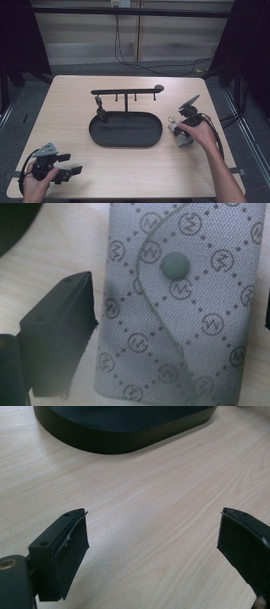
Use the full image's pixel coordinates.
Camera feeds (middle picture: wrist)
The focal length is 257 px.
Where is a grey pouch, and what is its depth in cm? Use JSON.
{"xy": [185, 276], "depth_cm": 9.5}
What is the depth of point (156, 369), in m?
0.106
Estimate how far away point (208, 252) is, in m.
0.094
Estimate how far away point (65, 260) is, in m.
0.127
